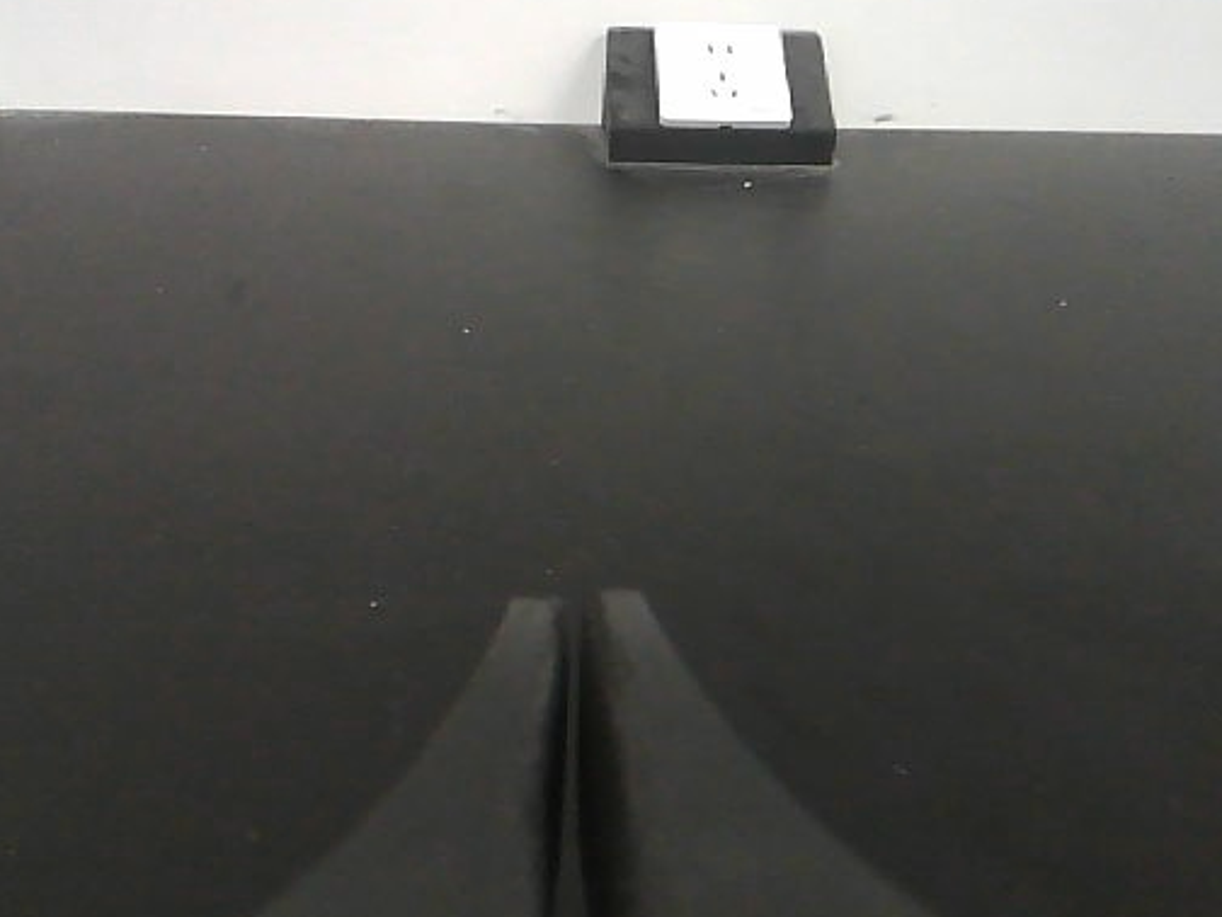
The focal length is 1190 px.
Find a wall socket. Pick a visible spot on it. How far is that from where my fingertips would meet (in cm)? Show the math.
Where the fingertips would meet: pixel (576, 675), depth ≈ 12.0 cm
Wall socket: pixel (723, 76), depth ≈ 78.1 cm
Forward = object depth - fingertip depth = 78.1 - 12.0 = 66.1 cm
Right of the fingertips ≈ 9.8 cm
Down from the fingertips ≈ -22.7 cm
Distance = √(forward² + right² + down²) = √(66.1² + 9.8² + (-22.7)²) = 70.6 cm
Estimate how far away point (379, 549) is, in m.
0.39
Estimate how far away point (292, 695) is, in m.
0.33
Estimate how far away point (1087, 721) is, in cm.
33.4
